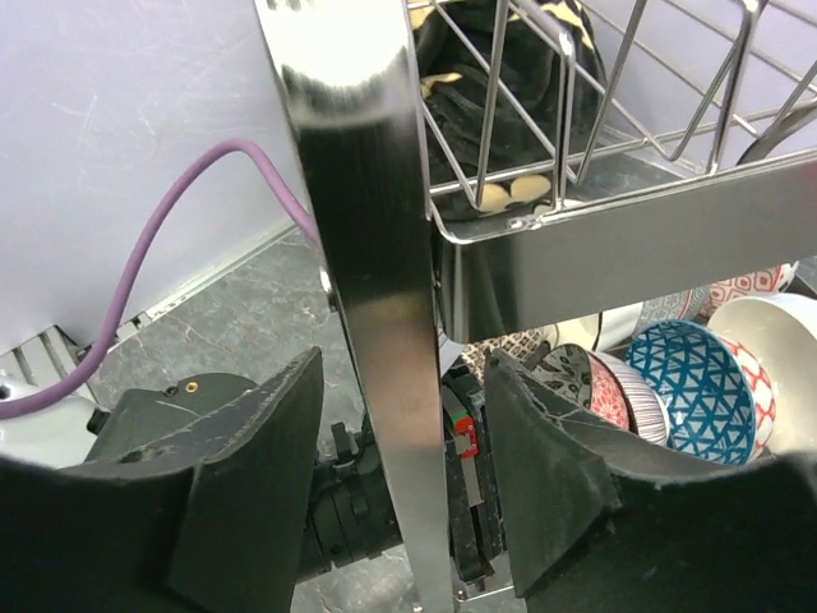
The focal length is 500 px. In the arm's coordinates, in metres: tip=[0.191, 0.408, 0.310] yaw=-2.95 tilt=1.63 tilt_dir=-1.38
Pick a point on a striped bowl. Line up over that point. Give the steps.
Striped bowl: at (647, 411)
Going straight down, the gripper lands at: (447, 599)
Offset right in the picture ~ 0.137 m
Offset up in the picture ~ 0.076 m
Picture right, in the arm's axes = (cos(yaw), sin(yaw)) = (cos(-2.95), sin(-2.95)) = (-0.982, -0.190)
Picture up, in the arm's axes = (-sin(yaw), cos(yaw)) = (0.190, -0.982)
Move = offset right * picture right + offset up * picture up = 0.137 * (-0.982, -0.190) + 0.076 * (0.190, -0.982) = (-0.120, -0.101) m
Goal = tip + move = (0.191, 0.408) + (-0.120, -0.101) = (0.071, 0.307) m
Distance to move = sqrt((-0.120)**2 + (-0.101)**2) = 0.157 m
Already lined up (within 0.02 m)? 0.157 >= 0.02, so no
